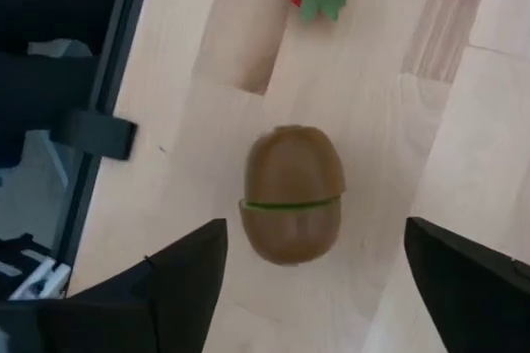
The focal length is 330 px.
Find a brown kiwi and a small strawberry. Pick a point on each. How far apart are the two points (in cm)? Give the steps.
Brown kiwi: at (294, 185), depth: about 14.0 cm
Small strawberry: at (310, 5), depth: about 15.9 cm
Difference across the image: about 8.7 cm
Depth difference = 15.9 - 14.0 = 1.9 cm
Total distance = sqrt(difference across the image^2 + depth difference^2) = sqrt(8.7^2 + 1.9^2) = 8.9 cm
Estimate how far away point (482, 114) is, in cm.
16.5
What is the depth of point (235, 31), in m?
0.19
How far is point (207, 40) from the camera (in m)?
0.19
